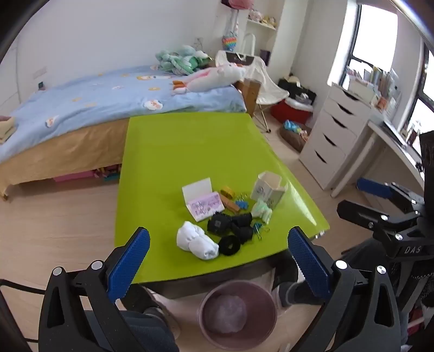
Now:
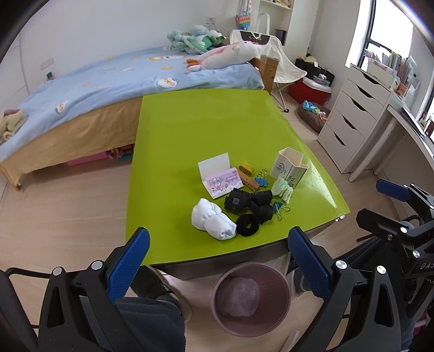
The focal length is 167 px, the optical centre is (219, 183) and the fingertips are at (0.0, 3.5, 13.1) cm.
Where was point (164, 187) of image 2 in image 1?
[150, 209]
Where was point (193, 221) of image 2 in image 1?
[178, 243]
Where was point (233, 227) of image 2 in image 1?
[215, 248]
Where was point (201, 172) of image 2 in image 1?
[184, 196]
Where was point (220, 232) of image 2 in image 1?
[203, 253]
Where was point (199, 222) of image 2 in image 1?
[184, 243]
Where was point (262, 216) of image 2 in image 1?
[243, 237]
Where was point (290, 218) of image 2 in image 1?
[270, 238]
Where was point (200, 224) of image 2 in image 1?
[185, 245]
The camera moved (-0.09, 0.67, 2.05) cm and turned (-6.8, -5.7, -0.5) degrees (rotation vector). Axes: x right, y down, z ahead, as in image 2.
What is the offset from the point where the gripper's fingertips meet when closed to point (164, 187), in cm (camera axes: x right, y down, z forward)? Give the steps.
Same point in image 1: (150, 209)
Lens distortion: small
Without the rotation = (150, 209) rotated by (6.8, 5.7, 0.5) degrees = (169, 188)
Parallax in x = 169 - 164 = 5 px, too small to triangulate
Depth by eye ≈ 30.2 cm
Right of the camera ≈ -10.2 cm
Down from the camera ≈ 0.7 cm
Offset = (right, down, depth) - fingertips = (-10.2, 0.7, 30.2) - (0.0, 3.5, 13.1) = (-10.2, -2.8, 17.1) cm
Would closing now pinch that exact spot? no
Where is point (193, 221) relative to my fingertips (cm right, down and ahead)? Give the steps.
Same point in image 1: (178, 243)
Lens distortion: small
Without the rotation = (178, 243) rotated by (6.8, 5.7, 0.5) degrees = (196, 220)
Parallax in x = 196 - 193 = 3 px, too small to triangulate
Depth by eye ≈ 24.8 cm
Right of the camera ≈ -3.9 cm
Down from the camera ≈ 5.9 cm
Offset = (right, down, depth) - fingertips = (-3.9, 5.9, 24.8) - (0.0, 3.5, 13.1) = (-3.9, 2.4, 11.7) cm
Would closing now pinch that exact spot? no
